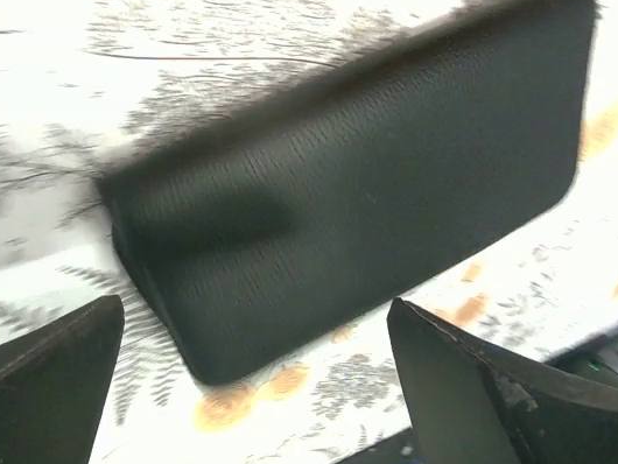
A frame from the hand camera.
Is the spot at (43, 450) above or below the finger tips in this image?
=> Below.
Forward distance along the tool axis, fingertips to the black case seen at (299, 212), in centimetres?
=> About 4.2 centimetres.
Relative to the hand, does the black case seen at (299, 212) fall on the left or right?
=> Right.
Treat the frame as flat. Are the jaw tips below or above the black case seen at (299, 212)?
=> Below.
